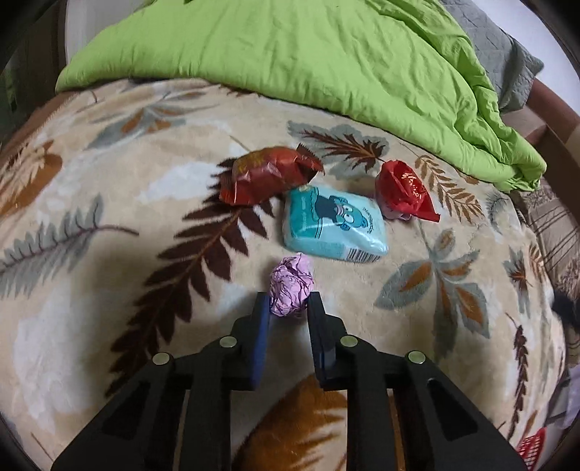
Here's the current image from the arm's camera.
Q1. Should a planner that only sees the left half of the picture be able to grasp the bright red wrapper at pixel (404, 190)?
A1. no

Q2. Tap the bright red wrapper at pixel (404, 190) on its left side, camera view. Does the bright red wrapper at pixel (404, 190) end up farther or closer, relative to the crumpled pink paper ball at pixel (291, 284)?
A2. farther

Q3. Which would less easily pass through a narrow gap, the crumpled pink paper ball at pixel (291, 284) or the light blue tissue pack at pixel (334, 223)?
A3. the light blue tissue pack

